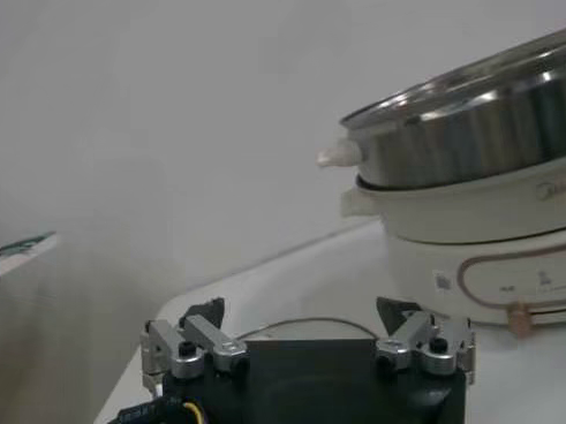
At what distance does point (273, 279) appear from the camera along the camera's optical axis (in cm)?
67.3

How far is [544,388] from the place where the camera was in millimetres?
274

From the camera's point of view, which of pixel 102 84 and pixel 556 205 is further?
pixel 102 84

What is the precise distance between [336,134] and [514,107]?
17.88 inches

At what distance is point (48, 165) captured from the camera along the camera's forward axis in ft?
2.366

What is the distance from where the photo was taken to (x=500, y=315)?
32.9 centimetres

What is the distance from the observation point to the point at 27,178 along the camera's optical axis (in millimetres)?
726

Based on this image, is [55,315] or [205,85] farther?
[55,315]

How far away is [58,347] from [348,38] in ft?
2.840

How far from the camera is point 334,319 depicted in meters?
0.464

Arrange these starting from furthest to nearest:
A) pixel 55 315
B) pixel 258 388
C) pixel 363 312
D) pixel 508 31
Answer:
pixel 55 315
pixel 508 31
pixel 363 312
pixel 258 388

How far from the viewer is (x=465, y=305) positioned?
0.350 metres

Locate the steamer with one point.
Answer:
(510, 173)

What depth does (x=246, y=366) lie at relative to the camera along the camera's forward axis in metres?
0.157

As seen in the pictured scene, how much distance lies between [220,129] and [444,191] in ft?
1.601

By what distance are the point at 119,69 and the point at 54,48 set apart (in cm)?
11.7

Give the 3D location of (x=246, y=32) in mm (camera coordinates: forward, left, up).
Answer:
(669, 65, 314)

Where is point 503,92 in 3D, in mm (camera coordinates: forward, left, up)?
(272, -157, 85)
